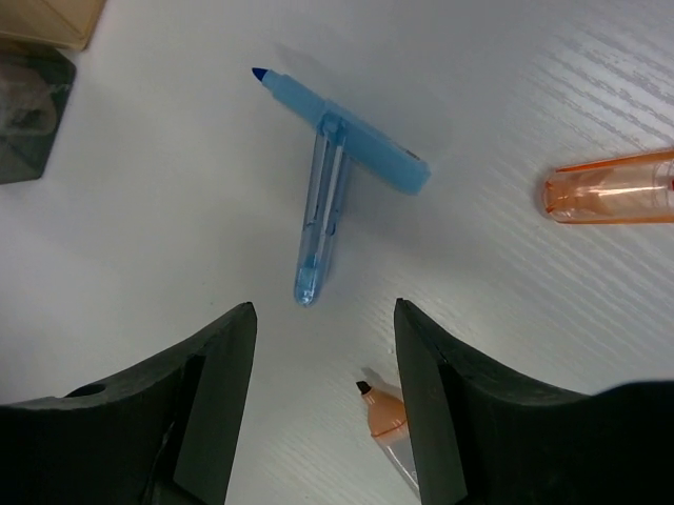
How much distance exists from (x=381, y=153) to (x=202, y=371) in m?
0.10

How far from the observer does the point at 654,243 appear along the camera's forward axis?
0.15 metres

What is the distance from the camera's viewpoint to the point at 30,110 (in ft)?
0.66

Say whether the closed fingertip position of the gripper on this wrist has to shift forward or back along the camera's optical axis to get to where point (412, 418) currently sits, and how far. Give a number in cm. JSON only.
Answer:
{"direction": "back", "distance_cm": 3.4}

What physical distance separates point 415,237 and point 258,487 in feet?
0.60

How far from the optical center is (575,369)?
169 millimetres

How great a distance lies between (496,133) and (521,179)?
2.0cm

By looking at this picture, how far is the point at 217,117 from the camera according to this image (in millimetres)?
190

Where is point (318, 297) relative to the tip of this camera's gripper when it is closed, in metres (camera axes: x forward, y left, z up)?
(0.049, 0.005, -0.001)

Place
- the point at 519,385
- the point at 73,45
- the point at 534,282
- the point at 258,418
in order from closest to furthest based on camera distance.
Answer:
1. the point at 519,385
2. the point at 534,282
3. the point at 73,45
4. the point at 258,418

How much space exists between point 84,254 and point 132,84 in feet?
0.34

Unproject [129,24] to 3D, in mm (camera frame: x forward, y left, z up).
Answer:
(191, 98, 107)

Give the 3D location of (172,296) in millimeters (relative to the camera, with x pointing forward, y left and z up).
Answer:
(228, 92, -22)

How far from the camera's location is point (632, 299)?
0.511 ft

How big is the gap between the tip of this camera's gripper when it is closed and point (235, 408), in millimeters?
46

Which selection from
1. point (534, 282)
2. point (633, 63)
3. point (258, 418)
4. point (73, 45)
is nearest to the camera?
point (633, 63)

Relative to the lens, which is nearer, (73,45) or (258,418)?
(73,45)

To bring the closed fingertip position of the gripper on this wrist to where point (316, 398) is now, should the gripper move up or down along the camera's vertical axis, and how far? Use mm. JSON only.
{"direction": "down", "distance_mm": 55}

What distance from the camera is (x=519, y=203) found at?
159 millimetres

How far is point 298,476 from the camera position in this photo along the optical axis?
0.771 ft

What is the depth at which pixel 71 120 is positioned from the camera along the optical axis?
0.713 ft

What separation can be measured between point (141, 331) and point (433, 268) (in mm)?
174

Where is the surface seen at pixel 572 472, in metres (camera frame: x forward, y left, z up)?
(0.044, -0.025, -0.023)

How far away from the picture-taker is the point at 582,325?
0.16 meters

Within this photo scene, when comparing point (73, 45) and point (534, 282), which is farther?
point (73, 45)

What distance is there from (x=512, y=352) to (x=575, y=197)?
7.0 cm

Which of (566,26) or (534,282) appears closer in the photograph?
(566,26)
